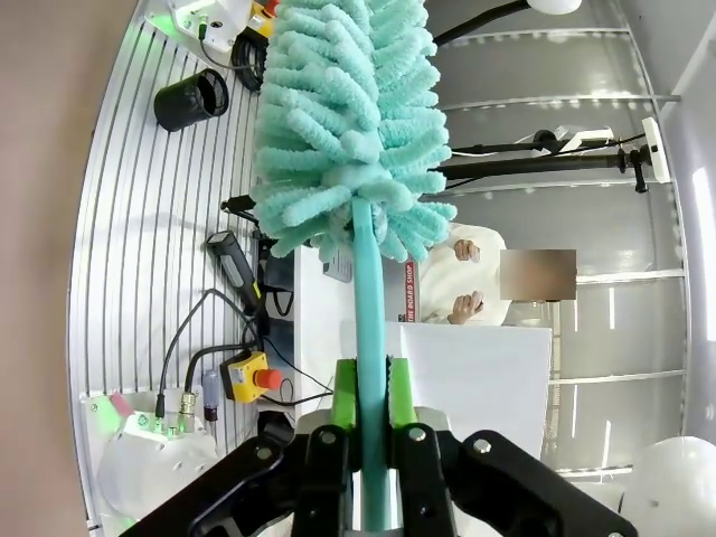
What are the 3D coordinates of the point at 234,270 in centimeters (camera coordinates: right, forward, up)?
(-24.1, 71.2, 2.9)

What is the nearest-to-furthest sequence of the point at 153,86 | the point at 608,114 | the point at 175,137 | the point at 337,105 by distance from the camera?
the point at 337,105, the point at 153,86, the point at 175,137, the point at 608,114

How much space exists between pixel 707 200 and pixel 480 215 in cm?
153.2

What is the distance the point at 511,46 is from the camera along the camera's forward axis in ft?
8.110

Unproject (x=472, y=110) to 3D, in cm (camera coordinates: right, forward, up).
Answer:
(74.4, 258.0, 122.7)

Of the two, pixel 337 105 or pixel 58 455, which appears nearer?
pixel 337 105

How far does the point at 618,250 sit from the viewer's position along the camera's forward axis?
2.190 metres

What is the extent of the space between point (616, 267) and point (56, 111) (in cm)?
266.9

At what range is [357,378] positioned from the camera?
124 mm

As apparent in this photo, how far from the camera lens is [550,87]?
238.0cm

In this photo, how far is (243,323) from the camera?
0.760 metres

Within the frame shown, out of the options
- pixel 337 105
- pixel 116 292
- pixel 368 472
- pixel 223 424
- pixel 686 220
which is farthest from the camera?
pixel 686 220

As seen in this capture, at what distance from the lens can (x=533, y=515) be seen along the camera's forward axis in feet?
0.249

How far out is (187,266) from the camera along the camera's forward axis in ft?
2.065

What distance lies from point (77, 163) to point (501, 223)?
8.072 ft

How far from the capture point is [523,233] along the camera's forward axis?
2.415 metres

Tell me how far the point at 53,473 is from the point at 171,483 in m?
0.165

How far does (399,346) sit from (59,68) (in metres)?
0.619

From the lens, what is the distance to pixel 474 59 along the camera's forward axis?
101.31 inches

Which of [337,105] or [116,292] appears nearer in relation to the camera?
[337,105]

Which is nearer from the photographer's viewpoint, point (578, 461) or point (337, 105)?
point (337, 105)

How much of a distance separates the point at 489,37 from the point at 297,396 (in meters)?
2.910

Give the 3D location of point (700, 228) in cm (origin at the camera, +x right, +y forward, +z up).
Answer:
(210.4, 190.3, 35.8)
